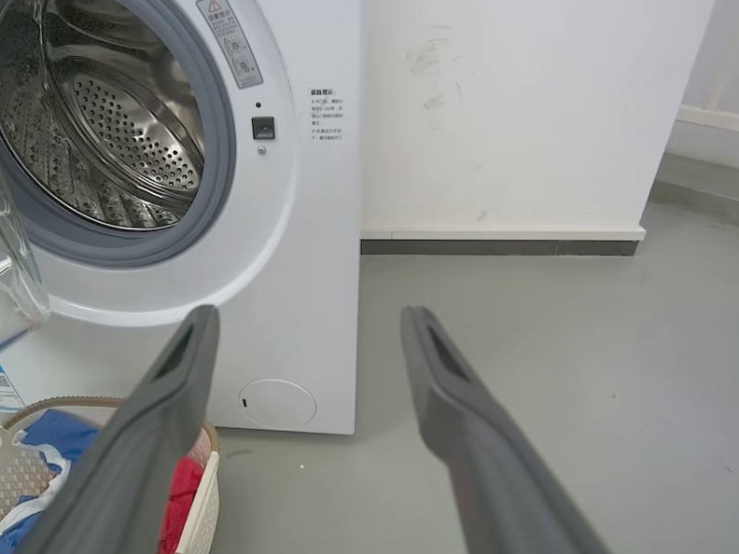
By my estimate, the spot at column 589, row 394 is 32.6 inches from the camera.
distance from the spot at column 709, row 90 to the spot at column 724, row 89 is roughly 1.4 inches
By my estimate, the spot at column 392, row 372 is 33.4 inches from the camera.
The spot at column 349, row 526 is at a depth of 23.7 inches.
Comparing the spot at column 709, row 90 with the spot at column 280, row 306, the object at greater depth is the spot at column 709, row 90.
